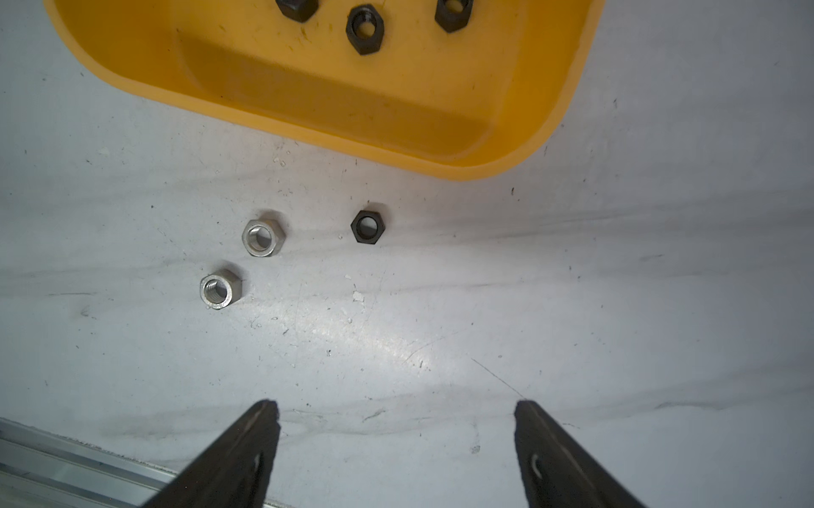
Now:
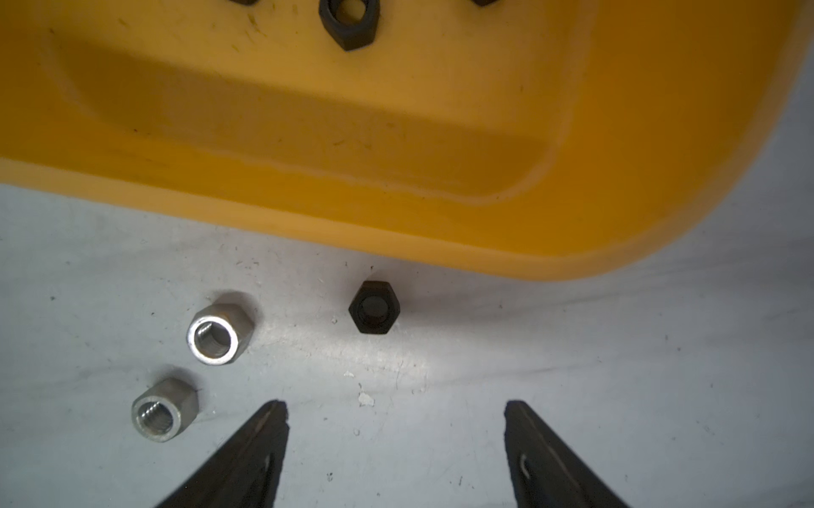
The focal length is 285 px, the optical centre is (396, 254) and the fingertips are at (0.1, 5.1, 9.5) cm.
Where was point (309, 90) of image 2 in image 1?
[335, 78]
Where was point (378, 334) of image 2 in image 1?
[369, 245]
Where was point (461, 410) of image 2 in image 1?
[424, 310]
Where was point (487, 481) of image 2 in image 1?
[439, 366]
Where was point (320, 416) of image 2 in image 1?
[325, 306]
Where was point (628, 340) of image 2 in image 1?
[542, 268]
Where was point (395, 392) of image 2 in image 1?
[378, 293]
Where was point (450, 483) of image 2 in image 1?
[413, 365]
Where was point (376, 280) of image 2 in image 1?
[371, 210]
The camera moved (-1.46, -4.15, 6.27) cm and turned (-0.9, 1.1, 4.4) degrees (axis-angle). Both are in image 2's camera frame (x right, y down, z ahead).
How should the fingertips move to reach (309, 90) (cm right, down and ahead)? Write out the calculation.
In image 1: (335, 78)
Lens distortion: small, but non-square pixels can throw off triangulation
Depth by eye ≈ 12.0 cm
Right of the camera ≈ -3.7 cm
Down from the camera ≈ -6.5 cm
Offset = (right, down, depth) − fingertips = (-3.7, -6.5, 12.0) − (0.1, 5.1, 9.5) = (-3.8, -11.6, 2.5) cm
Is that point where the fingertips would close? no
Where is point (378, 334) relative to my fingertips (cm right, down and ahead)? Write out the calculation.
In image 1: (369, 245)
Lens distortion: small
Without the rotation = (369, 245) rotated by (0.9, -1.1, -4.4) degrees = (363, 243)
Disparity in y = 243 − 334 = -91 px
Pixels from centre = 243 − 254 = -11 px
Depth = (focal length × move down − pixels from centre × move ahead) / disparity = (285 × (-4.15) − (-11) × 6.27) / (-91) = (-1182.75 − (-68.97)) / (-91) = -1113.78 / (-91) = 12.2 cm
Right of the camera ≈ -0.8 cm
Down from the camera ≈ 3.2 cm
Offset = (right, down, depth) − fingertips = (-0.8, 3.2, 12.2) − (0.1, 5.1, 9.5) = (-0.9, -1.9, 2.7) cm
Is that point where the fingertips would close? no
